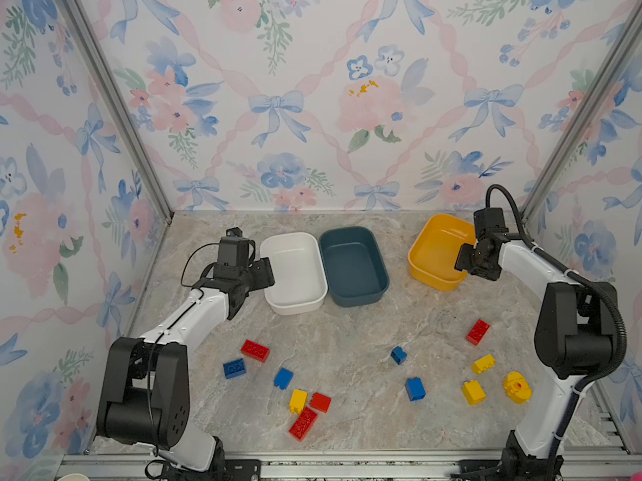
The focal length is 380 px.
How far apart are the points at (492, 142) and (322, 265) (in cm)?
59.6
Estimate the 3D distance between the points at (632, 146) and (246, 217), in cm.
102.3
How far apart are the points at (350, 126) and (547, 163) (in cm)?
59.7
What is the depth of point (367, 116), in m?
1.010
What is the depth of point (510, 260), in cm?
70.1
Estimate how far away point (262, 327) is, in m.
0.976
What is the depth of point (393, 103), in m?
0.981
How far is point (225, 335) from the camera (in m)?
0.962
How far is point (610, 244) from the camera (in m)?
0.907
